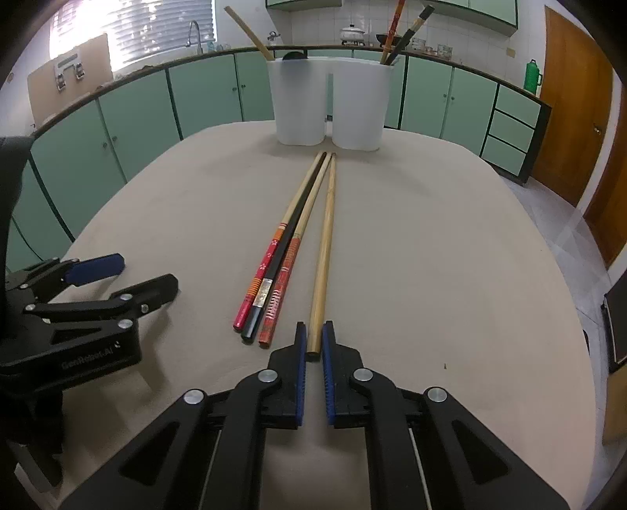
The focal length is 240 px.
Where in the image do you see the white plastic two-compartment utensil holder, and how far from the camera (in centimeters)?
(359, 104), 23.2 centimeters

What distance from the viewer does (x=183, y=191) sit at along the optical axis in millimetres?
230

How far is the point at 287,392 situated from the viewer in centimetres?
7.1

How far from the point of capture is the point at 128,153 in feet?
2.950

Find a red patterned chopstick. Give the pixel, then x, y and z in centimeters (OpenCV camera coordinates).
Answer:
(254, 287), at (-3.5, 1.2, 14.1)

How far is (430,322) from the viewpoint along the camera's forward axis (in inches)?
5.00

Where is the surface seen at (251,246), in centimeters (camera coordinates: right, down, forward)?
(-4.5, -1.5, 16.9)

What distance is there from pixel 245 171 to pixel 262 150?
0.061m

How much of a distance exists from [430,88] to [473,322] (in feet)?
6.541

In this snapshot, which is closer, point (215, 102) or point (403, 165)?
point (403, 165)

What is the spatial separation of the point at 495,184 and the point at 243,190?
321 mm

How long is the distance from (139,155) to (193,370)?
141.4cm

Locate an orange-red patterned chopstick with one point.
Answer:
(285, 283)

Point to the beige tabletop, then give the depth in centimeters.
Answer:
(450, 255), 16.2 centimeters

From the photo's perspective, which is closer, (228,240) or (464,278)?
(464,278)

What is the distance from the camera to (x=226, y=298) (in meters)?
0.141

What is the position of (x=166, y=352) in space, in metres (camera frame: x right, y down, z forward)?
(-0.086, 0.050, 0.116)

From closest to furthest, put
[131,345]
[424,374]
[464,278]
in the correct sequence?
1. [131,345]
2. [424,374]
3. [464,278]

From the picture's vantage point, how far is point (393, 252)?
163 millimetres

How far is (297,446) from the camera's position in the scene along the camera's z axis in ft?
0.286

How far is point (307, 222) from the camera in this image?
183 mm

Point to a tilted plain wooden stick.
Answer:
(247,27)
